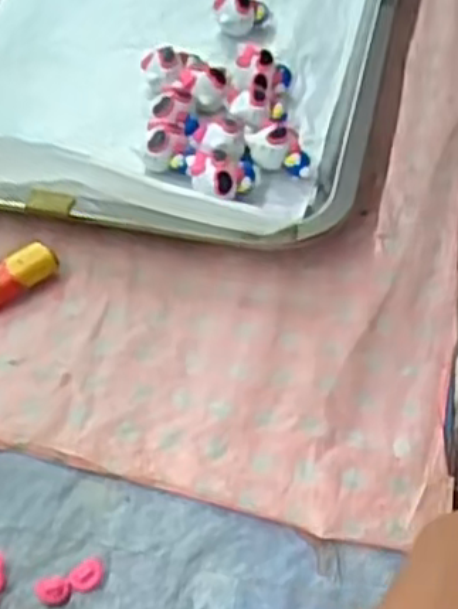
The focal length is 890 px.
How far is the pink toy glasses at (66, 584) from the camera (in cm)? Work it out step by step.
Opposite edges: (37, 599), (105, 568)
Real size ≈ 2.7 cm
Apparent size = sqrt((105 - 37)^2 + (599 - 568)^2) = 75 px
Depth = focal length * real size / apparent size = 890 * 2.7 / 75 = 32.0 cm
